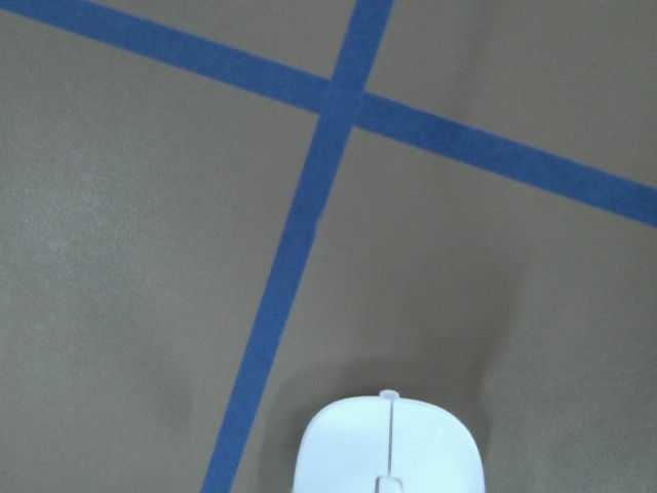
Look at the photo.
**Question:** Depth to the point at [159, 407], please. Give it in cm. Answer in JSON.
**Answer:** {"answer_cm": 17.4}

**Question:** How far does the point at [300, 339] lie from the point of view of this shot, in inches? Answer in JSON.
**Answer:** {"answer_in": 6.4}

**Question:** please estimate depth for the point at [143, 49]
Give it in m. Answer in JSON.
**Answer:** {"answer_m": 0.150}

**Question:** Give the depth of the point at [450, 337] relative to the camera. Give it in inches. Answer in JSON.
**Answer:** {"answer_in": 6.2}

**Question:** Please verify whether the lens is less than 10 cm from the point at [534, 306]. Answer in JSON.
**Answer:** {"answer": false}

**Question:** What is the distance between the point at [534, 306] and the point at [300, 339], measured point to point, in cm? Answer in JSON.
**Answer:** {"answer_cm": 7.7}

